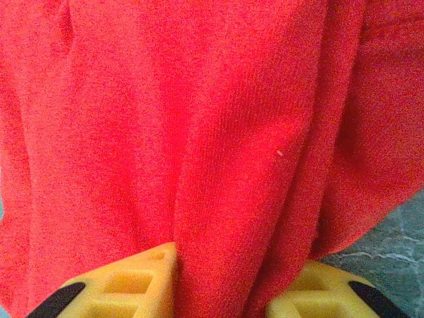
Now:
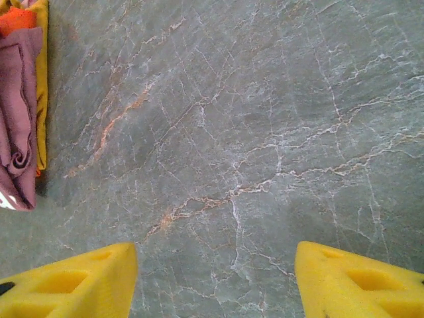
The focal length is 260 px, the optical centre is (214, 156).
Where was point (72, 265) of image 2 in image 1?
on the gripper
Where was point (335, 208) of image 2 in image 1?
out of view
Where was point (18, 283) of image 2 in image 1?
on the gripper
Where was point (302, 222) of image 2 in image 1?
out of view
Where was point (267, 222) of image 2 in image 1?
out of view
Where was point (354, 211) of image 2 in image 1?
out of view
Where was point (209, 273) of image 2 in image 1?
out of view
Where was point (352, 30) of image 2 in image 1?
out of view
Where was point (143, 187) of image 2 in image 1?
hidden
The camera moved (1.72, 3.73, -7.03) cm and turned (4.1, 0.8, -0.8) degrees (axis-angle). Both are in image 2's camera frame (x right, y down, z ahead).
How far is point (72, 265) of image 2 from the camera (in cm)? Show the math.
Match in image 1: it moves with the camera, so can't triangulate
Depth by eye ≈ 7.2 cm
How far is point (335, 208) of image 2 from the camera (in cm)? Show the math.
Match in image 1: out of view, so can't triangulate
Depth by eye ≈ 11.4 cm
